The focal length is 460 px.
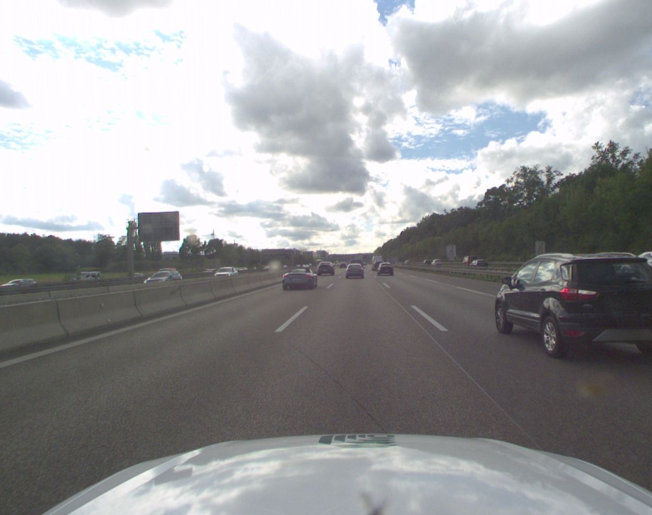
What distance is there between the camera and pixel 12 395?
5779 mm

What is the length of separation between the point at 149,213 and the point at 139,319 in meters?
46.4

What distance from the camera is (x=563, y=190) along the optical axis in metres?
70.0

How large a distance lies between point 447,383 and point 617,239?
47261 millimetres

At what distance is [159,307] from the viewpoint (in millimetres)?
15340

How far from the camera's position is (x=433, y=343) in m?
8.60

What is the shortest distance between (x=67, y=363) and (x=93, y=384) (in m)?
1.87

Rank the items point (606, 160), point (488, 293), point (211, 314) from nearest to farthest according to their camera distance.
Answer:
1. point (211, 314)
2. point (488, 293)
3. point (606, 160)

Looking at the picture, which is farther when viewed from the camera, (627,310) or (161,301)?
(161,301)

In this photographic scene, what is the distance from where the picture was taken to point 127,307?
530 inches

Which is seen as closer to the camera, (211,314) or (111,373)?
(111,373)

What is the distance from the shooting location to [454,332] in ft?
32.0

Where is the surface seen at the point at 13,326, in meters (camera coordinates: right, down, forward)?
(-5.90, 1.29, 9.13)

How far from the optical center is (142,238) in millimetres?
56728

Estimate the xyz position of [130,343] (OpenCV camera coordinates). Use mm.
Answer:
(-3827, 1674, 9377)

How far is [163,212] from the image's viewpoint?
56.6m

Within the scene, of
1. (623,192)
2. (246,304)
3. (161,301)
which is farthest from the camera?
(623,192)

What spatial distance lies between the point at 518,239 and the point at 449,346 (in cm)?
7332

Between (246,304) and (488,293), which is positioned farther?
(488,293)

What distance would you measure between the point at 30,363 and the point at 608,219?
2074 inches

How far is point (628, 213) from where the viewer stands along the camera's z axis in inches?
1714

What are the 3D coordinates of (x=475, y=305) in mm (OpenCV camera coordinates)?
(5060, 1620, 15408)

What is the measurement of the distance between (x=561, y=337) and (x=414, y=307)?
8336 mm
